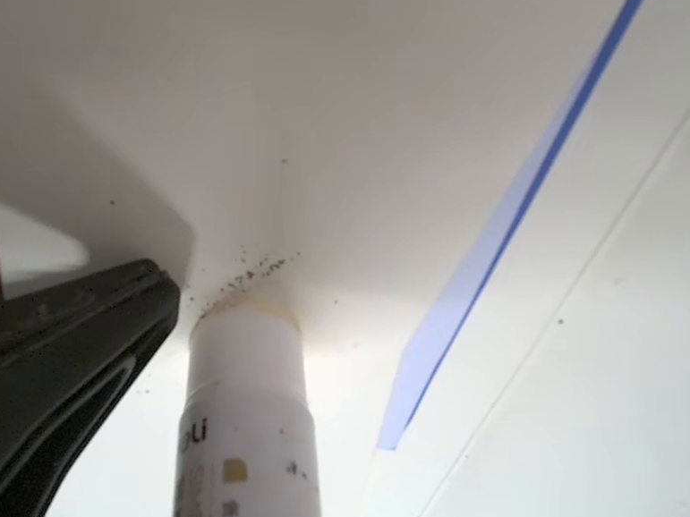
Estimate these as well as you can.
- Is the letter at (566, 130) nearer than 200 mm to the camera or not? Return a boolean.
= true
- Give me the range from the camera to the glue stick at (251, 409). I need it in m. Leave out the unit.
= 0.102
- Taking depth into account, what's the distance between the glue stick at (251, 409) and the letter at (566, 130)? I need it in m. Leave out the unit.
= 0.067
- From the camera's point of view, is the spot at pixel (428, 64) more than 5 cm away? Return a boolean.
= true
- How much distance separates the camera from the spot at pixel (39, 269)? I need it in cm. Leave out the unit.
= 10.6
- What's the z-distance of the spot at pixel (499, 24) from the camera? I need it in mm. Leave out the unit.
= 92
